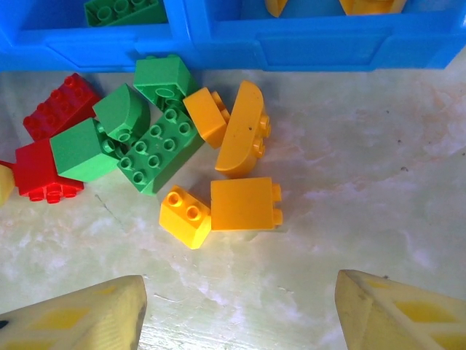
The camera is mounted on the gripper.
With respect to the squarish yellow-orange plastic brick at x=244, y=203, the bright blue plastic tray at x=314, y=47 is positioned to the right in the frame.
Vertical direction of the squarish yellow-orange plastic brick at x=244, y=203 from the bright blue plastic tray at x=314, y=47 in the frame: down
